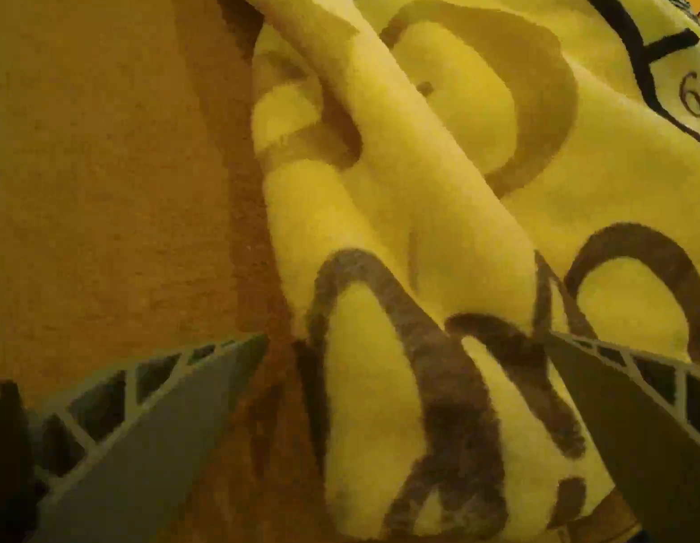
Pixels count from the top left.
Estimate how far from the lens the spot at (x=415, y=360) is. 11.1 centimeters
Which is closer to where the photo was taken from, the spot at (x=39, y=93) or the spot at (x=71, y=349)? the spot at (x=71, y=349)
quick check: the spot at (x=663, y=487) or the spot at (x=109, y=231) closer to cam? the spot at (x=663, y=487)
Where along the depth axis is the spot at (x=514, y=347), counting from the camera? 12.6 centimeters
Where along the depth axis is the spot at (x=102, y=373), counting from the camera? 8.2 centimeters
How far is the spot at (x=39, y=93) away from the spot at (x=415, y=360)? 17.0 centimeters
